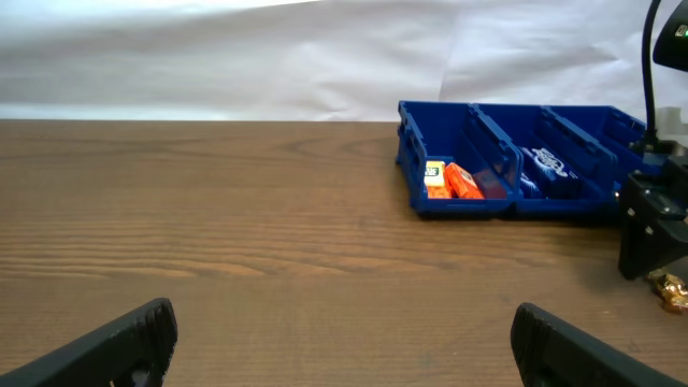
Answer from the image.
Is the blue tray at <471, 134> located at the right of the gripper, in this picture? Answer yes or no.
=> Yes
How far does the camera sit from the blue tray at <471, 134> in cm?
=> Looks like 44.5 centimetres.
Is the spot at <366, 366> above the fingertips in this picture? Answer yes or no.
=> No.
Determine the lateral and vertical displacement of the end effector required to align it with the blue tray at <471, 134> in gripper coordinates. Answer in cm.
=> Go 14.9 centimetres right and 5.7 centimetres down.
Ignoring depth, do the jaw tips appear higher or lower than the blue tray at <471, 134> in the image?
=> The jaw tips are lower in the image.
